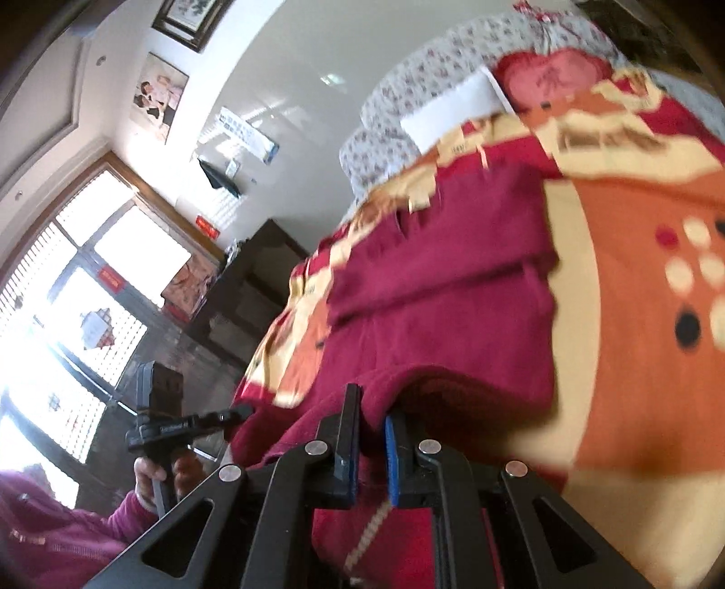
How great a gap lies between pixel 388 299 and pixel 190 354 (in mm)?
2332

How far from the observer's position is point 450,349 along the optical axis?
257 mm

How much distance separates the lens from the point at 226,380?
7.529 feet

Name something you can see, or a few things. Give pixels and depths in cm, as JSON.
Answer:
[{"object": "garment", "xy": [453, 326], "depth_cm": 27.3}]

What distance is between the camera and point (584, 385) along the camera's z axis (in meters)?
0.151

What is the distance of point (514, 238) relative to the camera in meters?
0.240

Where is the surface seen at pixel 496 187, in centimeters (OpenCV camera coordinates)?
(16.0, -16.2, 28.3)

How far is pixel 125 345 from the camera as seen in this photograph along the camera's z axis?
1.694 m

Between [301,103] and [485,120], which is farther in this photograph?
[301,103]

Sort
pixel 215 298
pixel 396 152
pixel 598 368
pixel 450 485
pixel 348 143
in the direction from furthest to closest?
1. pixel 215 298
2. pixel 348 143
3. pixel 396 152
4. pixel 598 368
5. pixel 450 485

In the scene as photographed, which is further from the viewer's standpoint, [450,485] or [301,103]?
[301,103]

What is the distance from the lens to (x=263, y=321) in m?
2.574

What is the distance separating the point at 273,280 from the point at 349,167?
5.281ft

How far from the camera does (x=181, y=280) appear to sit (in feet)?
6.179

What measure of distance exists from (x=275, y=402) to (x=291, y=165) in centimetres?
155.7

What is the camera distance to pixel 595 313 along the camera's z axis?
172 millimetres

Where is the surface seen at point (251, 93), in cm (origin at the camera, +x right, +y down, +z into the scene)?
(-66.0, -134.0, 113.5)

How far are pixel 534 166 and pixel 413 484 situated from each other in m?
0.380
